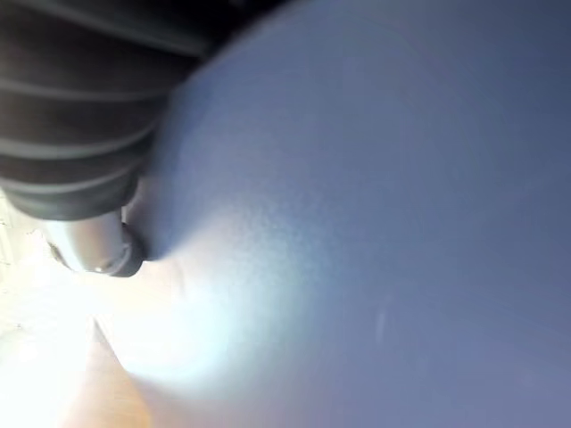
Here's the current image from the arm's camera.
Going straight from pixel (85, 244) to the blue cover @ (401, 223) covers nine centimetres.
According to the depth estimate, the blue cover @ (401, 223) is four centimetres from the camera.
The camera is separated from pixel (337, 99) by four centimetres.
